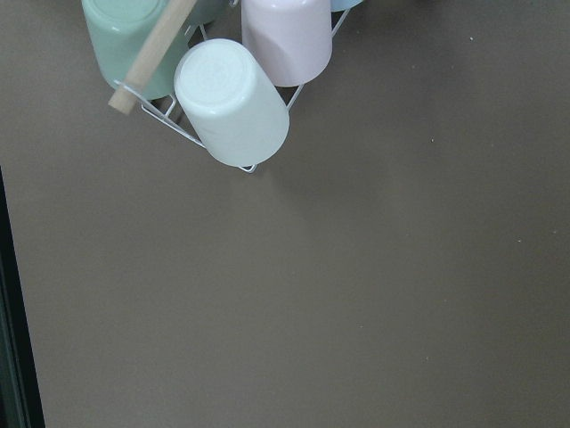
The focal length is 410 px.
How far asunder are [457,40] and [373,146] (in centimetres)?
13.6

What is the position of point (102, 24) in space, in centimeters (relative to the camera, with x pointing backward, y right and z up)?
(-27.0, -11.9, 12.5)

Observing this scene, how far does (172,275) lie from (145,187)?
0.096 m

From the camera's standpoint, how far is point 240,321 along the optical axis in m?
0.429

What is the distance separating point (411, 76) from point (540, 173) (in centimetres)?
16.1

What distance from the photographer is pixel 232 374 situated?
0.430 meters

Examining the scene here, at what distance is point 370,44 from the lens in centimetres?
42.2

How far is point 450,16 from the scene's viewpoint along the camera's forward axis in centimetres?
41.8

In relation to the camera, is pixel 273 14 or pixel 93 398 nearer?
pixel 273 14

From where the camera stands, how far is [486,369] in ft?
1.373

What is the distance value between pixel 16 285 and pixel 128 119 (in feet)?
0.700

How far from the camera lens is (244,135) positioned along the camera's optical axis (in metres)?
0.295

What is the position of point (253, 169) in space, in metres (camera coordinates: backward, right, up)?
(-0.423, -0.033, 0.048)

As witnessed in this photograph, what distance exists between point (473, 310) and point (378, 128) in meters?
0.207

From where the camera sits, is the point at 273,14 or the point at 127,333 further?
the point at 127,333

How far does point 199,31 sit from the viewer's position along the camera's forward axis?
0.428 meters

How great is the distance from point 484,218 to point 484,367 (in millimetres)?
152

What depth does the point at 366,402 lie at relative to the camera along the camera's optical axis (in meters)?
0.424

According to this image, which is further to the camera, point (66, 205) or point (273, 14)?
point (66, 205)

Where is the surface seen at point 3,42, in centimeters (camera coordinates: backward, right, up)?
(-43.9, -30.2, 18.6)

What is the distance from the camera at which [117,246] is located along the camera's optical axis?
1.426 ft
